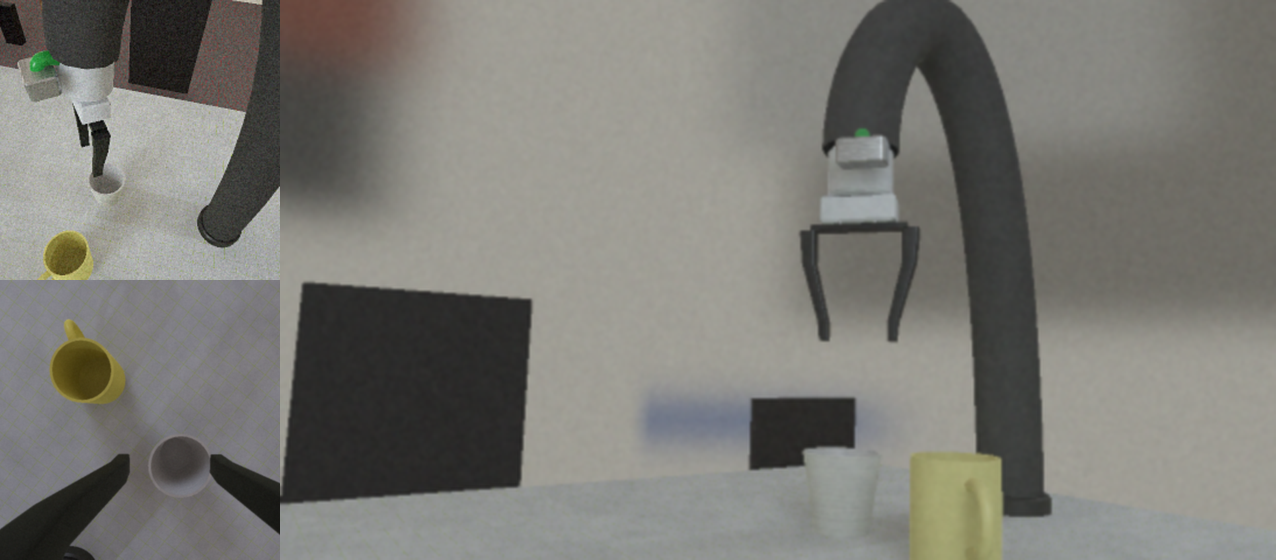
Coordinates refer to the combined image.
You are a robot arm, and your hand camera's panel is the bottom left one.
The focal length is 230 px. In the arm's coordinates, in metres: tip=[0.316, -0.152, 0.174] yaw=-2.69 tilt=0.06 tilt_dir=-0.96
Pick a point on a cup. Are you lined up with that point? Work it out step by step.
Cup: pixel (180, 465)
Spot straight below the gripper: (165, 441)
Offset right in the picture: about 0.025 m
Offset up in the picture: about -0.048 m
Picture right, in the arm's axes = (cos(yaw), sin(yaw)) = (cos(-2.69), sin(-2.69)) = (-0.900, -0.436)
Picture up, in the arm's axes = (-sin(yaw), cos(yaw)) = (0.436, -0.900)
Move = offset right * picture right + offset up * picture up = 0.025 * (-0.900, -0.436) + (-0.048) * (0.436, -0.900) = (-0.043, 0.032) m
Target = tip + move = (0.316, -0.152) + (-0.043, 0.032) = (0.273, -0.120) m
Distance to move = sqrt((-0.043)^2 + 0.032^2) = 0.054 m
Lined up (within 0.02 m)? 0.054 >= 0.02, so no
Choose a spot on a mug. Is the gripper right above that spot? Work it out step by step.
Mug: pixel (85, 369)
Spot straight below the gripper: (165, 441)
Offset right in the picture: about -0.116 m
Offset up in the picture: about 0.095 m
Picture right, in the arm's axes = (cos(yaw), sin(yaw)) = (cos(-2.69), sin(-2.69)) = (-0.900, -0.436)
Picture up, in the arm's axes = (-sin(yaw), cos(yaw)) = (0.436, -0.900)
Move = offset right * picture right + offset up * picture up = -0.116 * (-0.900, -0.436) + 0.095 * (0.436, -0.900) = (0.146, -0.035) m
Target = tip + move = (0.316, -0.152) + (0.146, -0.035) = (0.462, -0.187) m
Distance to move = sqrt(0.146^2 + (-0.035)^2) = 0.150 m
Lined up (within 0.02 m)? 0.150 >= 0.02, so no
